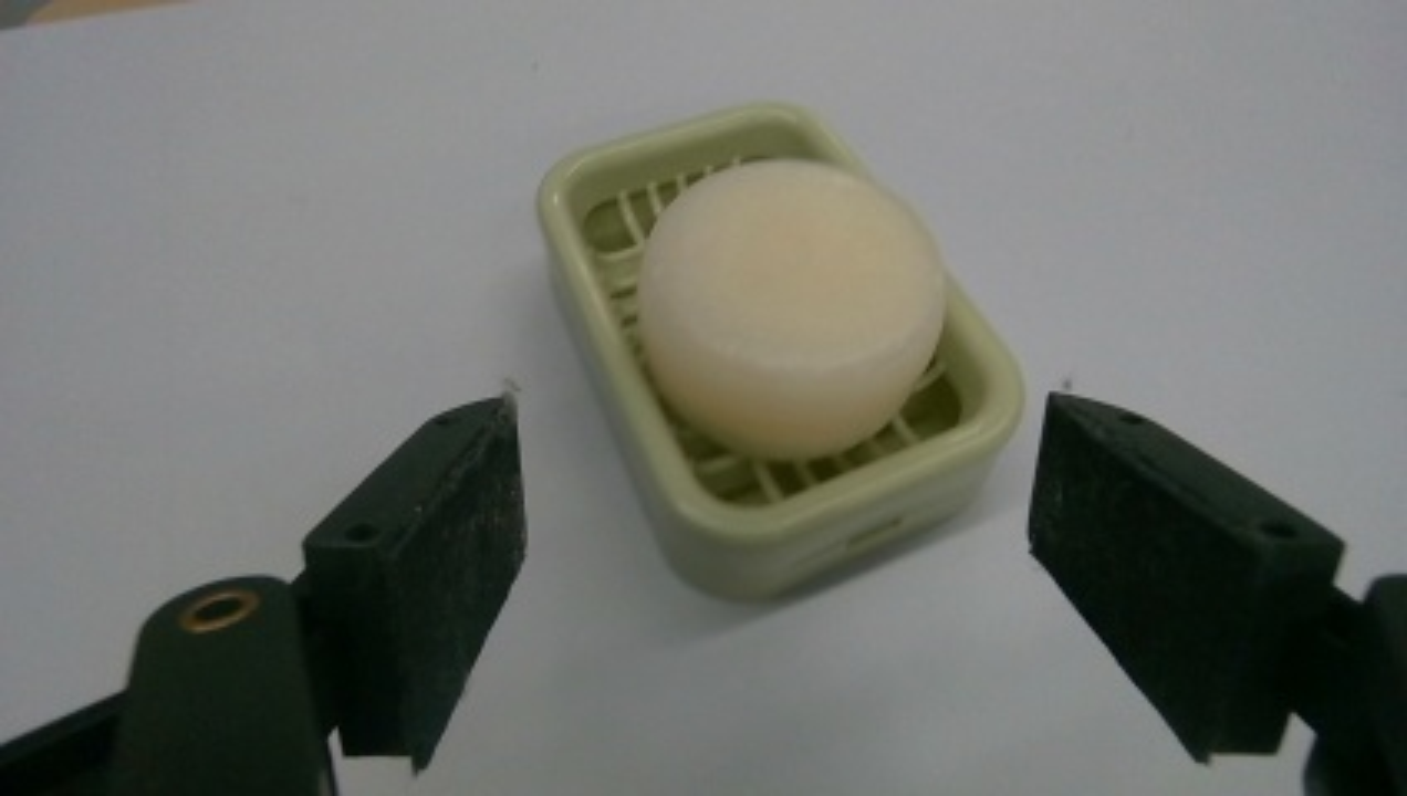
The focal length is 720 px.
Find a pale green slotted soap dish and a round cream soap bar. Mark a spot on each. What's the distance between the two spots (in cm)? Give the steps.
Pale green slotted soap dish: at (798, 535), depth ~ 14.4 cm
Round cream soap bar: at (791, 303), depth ~ 14.4 cm
Offset across the image ~ 4.7 cm
Depth offset = 14.4 - 14.4 = 0.0 cm
Straight-line distance = sqrt(offset across the image**2 + depth offset**2) = sqrt(4.7**2 + 0.0**2) = 4.7 cm
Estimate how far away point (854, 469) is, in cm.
15.9
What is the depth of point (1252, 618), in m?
0.064
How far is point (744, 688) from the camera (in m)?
0.155
